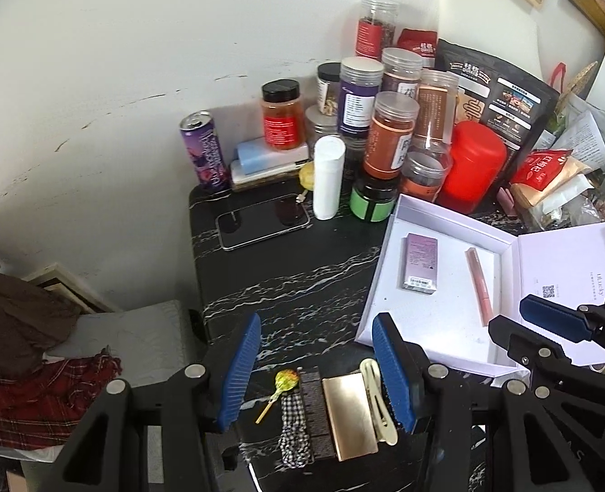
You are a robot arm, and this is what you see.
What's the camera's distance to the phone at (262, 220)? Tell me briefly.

44.2 centimeters, roughly.

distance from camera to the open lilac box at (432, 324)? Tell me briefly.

34.4 centimeters.

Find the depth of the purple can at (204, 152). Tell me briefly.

40.2 centimeters.

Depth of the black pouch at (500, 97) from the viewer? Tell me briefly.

Roughly 33.6 centimeters from the viewpoint.

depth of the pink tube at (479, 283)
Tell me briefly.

It's roughly 36.1 centimeters from the lens.

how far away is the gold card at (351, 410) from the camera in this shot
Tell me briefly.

It's about 26.2 centimeters away.

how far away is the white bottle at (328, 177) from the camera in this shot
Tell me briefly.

I'd estimate 36.5 centimeters.

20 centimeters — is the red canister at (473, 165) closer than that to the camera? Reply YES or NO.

NO.

